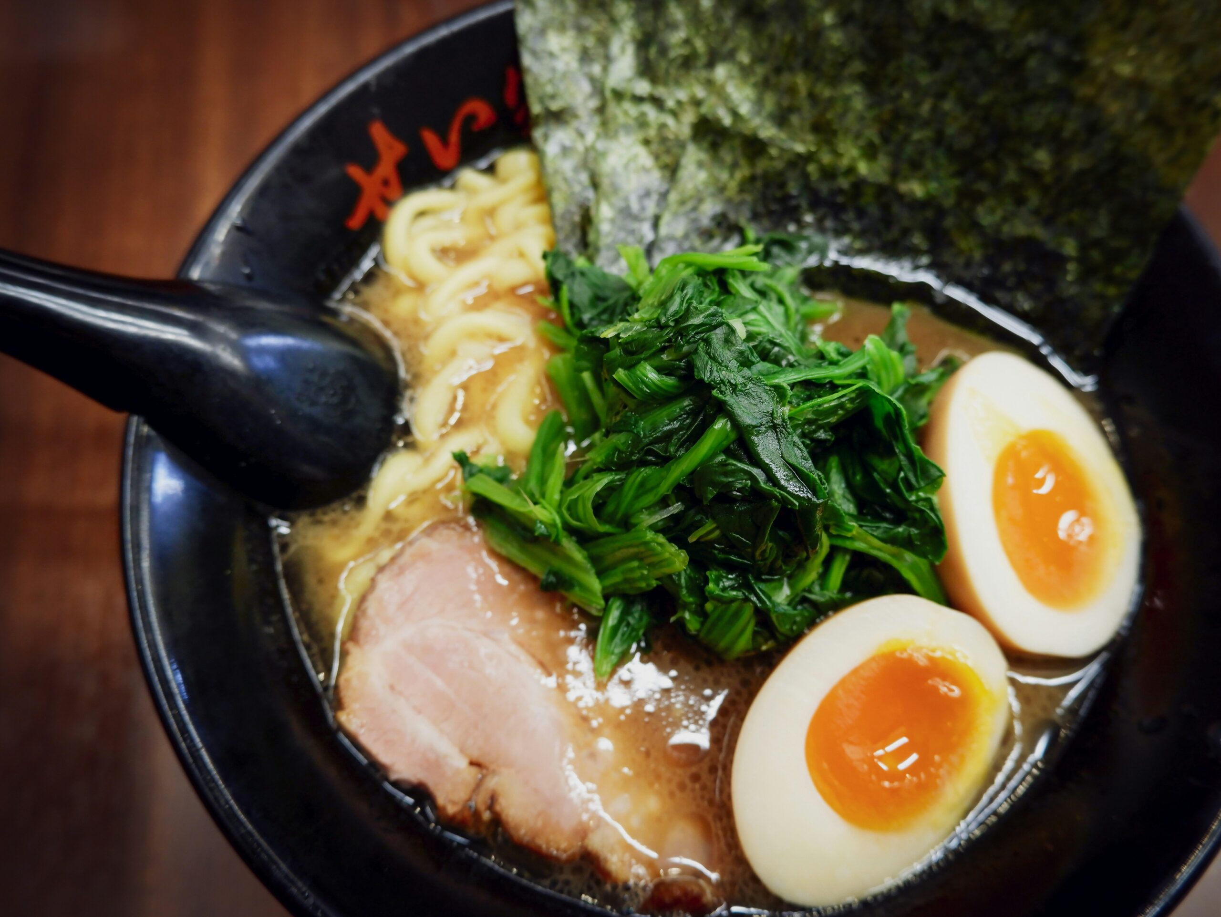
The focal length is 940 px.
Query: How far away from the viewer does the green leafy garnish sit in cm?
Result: 14.4 cm
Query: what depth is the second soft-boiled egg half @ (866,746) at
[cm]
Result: 14.5 cm
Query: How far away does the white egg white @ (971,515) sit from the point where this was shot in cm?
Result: 15.4 cm
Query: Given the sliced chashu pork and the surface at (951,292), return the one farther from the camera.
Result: the surface at (951,292)
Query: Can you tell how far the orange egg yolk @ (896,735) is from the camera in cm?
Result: 14.7 cm
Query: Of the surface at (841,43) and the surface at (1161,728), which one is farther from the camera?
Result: the surface at (841,43)
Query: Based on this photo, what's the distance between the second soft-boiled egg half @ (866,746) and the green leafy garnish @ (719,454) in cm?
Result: 5.0 cm
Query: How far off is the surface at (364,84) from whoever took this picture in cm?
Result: 17.8 cm
